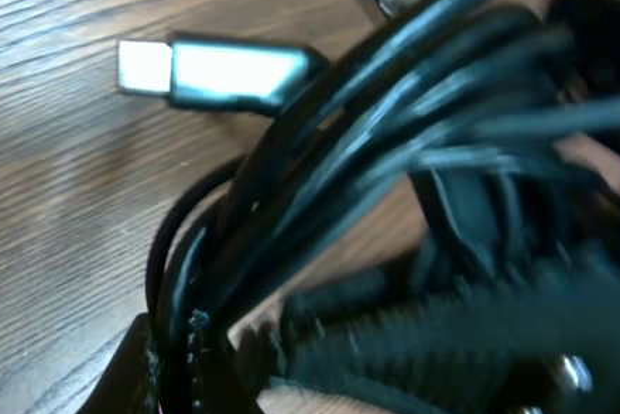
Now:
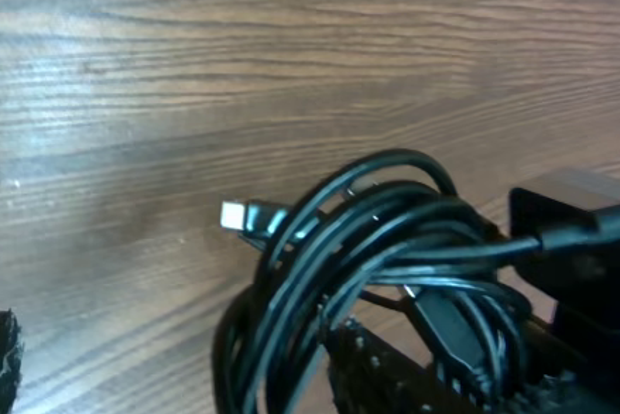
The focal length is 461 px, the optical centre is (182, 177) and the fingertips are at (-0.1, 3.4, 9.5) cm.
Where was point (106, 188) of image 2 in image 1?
[4, 198]
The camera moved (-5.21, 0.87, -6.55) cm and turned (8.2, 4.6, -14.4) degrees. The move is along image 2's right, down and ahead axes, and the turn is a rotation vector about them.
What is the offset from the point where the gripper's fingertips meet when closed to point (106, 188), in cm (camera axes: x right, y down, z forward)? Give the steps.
In image 1: (4, 198)
Lens distortion: small
With the camera's turn undone = (4, 198) rotated by (-8.2, -4.6, 14.4) degrees = (-50, 214)
Shift in x = -50 - 106 = -156 px
Pixels from centre = -50 - 182 = -232 px
Depth = (focal length * move right - pixels from centre * move ahead) / shift = (461 * (-5.21) - (-232) * (-6.55)) / (-156) = (-2401.81 - 1519.6) / (-156) = -3921.41 / (-156) = 25.1 cm
Right of the camera = (x - centre x) * depth / focal length = (106 - 182) * 25.1 / 461 = -4.1 cm
Down from the camera = (y - centre y) * depth / focal length = (188 - 177) * 25.1 / 461 = 0.6 cm
Offset = (right, down, depth) - fingertips = (-4.1, 0.6, 25.1) - (-0.1, 3.4, 9.5) = (-4.0, -2.8, 15.6) cm
Is that point where the fingertips would close? no
